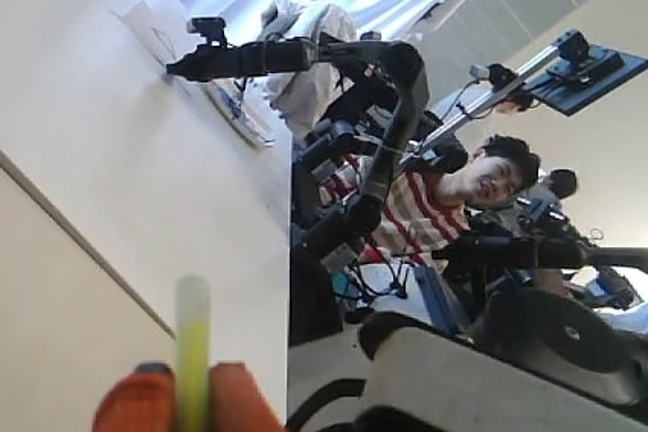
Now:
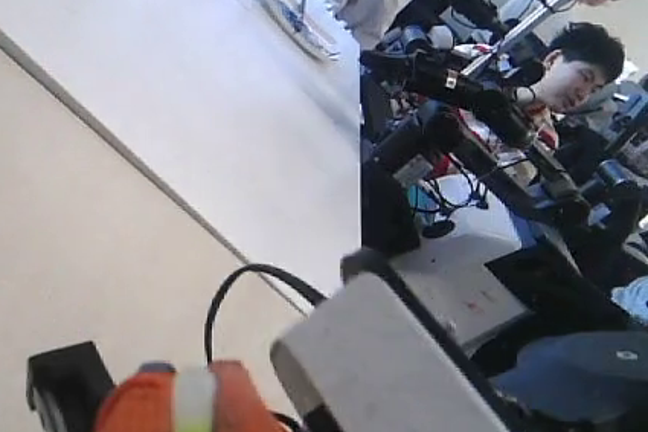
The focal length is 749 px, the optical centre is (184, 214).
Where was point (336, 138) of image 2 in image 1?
[268, 221]
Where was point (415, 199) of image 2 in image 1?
[339, 285]
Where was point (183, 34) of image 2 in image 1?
[129, 114]
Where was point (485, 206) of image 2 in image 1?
[404, 296]
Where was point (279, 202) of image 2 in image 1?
[213, 282]
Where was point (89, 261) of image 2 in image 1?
[26, 334]
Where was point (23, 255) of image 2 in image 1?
out of view
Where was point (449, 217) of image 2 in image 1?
[370, 304]
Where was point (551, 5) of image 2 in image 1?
[468, 112]
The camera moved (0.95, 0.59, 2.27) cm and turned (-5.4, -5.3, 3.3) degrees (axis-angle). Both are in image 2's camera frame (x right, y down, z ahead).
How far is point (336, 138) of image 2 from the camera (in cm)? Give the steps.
Match in image 1: (268, 221)
Lens distortion: small
Corrected for the turn = (268, 221) rotated by (5.4, 5.3, -3.3) degrees = (338, 143)
Disparity in y = 143 − 138 = 5 px, too small to triangulate
Depth ≈ 112.9 cm
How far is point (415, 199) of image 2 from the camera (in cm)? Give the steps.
Match in image 1: (339, 285)
Lens distortion: small
Corrected for the turn = (339, 285) rotated by (5.4, 5.3, -3.3) degrees = (414, 204)
Disparity in y = 204 − 199 = 5 px, too small to triangulate
Depth ≈ 119.6 cm
